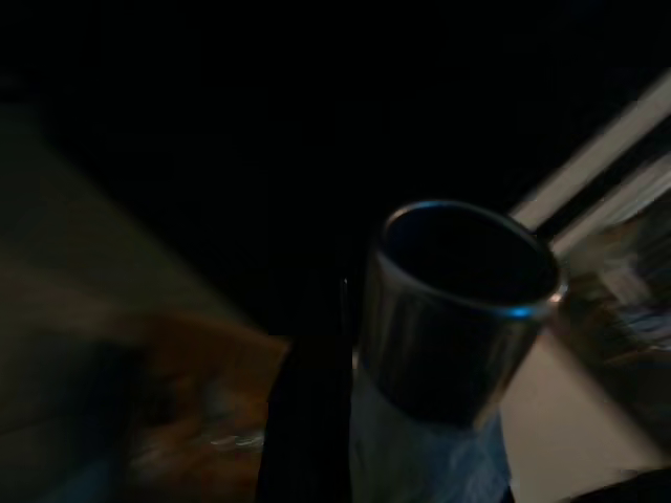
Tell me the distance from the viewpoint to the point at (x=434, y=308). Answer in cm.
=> The camera is 8.4 cm from the point at (x=434, y=308).
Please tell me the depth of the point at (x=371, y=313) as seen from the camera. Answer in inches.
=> Estimated at 3.8 in.
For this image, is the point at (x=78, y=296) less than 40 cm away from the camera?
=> no
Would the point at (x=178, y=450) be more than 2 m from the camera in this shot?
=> no
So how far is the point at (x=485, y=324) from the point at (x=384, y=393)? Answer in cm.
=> Around 3.3 cm.
